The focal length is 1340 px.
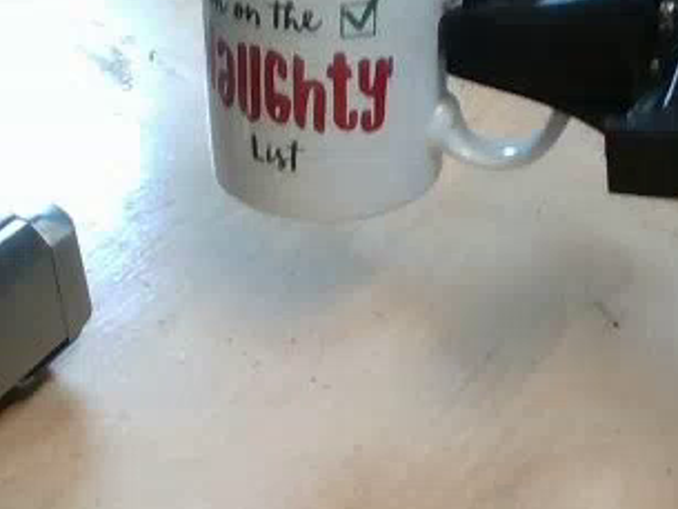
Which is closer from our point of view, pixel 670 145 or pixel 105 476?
pixel 670 145

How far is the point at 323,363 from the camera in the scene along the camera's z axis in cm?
48.3

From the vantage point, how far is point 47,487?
0.414m

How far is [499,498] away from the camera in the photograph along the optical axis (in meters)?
0.444

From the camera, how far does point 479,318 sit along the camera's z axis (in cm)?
52.0

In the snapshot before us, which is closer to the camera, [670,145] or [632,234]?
[670,145]

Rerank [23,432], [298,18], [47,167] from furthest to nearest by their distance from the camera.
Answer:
[47,167], [23,432], [298,18]

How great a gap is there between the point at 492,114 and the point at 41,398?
29.2 cm

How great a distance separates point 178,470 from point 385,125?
12.8cm

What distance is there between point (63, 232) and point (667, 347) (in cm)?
23.9

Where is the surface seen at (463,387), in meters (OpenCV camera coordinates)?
(0.045, 0.048, 0.486)

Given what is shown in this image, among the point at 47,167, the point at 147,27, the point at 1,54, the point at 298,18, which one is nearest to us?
the point at 298,18

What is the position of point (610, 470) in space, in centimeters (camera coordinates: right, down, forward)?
(9.2, 7.3, 46.4)

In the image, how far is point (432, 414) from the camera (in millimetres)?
472

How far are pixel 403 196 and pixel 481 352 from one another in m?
0.091

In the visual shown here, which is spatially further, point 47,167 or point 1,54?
point 1,54

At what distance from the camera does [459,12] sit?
0.410 m

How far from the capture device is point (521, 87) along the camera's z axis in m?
0.406

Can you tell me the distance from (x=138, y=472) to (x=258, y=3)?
0.151 meters

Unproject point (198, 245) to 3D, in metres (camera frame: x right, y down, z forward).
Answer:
(-0.055, -0.003, 0.526)

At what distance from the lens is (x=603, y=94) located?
0.388 meters

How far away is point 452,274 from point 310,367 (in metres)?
0.088

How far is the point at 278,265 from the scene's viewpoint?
525mm
